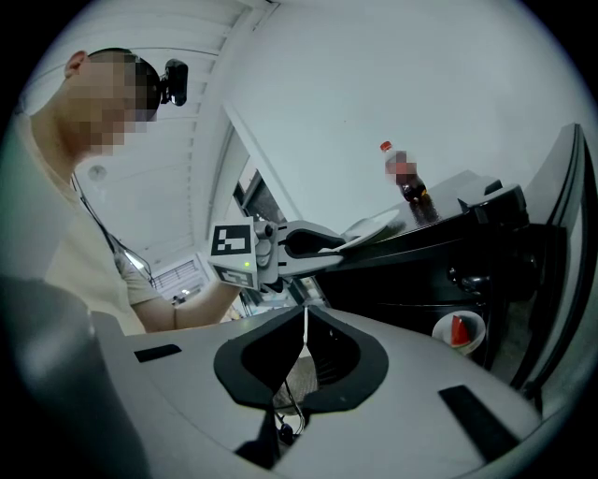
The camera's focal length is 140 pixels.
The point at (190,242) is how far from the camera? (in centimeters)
337.0cm

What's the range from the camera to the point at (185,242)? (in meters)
3.189m

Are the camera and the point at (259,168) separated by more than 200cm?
nope

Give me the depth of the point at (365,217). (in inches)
22.5in

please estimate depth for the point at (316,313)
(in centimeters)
9.5cm

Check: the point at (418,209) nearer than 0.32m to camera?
yep

